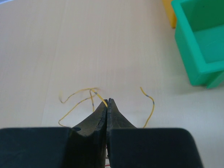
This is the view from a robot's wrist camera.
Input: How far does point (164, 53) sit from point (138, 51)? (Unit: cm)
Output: approx 4.8 cm
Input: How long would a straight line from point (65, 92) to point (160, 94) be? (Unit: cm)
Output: Best guess: 19.0 cm.
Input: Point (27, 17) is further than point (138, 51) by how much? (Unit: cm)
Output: Depth difference is 15.9 cm.
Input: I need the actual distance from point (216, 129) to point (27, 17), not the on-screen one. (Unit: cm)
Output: Approximately 54.9 cm.
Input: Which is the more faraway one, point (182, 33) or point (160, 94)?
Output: Point (160, 94) is the farther one.
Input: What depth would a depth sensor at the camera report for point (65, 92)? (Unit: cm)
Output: It's roughly 30.1 cm from the lens.
